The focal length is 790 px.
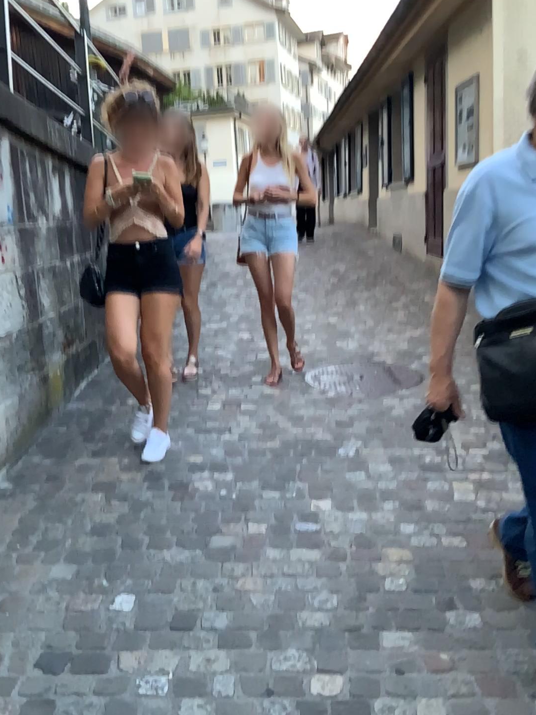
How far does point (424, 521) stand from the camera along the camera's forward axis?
3040mm

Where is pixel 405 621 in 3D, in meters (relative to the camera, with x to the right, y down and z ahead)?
(0.41, 0.78, 2.38)

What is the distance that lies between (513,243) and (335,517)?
1.47m

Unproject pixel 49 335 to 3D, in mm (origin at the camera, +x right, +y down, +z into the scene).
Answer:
(-1213, -121, 4344)

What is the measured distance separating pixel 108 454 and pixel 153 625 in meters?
1.53

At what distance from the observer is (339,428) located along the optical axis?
4115 millimetres

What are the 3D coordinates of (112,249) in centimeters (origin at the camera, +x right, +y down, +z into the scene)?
(-70, -48, 353)

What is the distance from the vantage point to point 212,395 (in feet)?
15.5

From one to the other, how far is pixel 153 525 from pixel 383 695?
1247 millimetres

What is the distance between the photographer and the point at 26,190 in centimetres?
400

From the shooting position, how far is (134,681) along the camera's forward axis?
2102 mm

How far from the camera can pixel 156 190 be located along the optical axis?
357 centimetres

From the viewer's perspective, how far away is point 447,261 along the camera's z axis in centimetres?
208

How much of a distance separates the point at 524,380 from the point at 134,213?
2135 millimetres

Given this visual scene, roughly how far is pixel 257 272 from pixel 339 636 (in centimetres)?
290

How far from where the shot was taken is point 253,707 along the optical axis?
6.59 feet

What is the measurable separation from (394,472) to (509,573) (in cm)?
110

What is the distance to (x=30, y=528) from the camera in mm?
3016
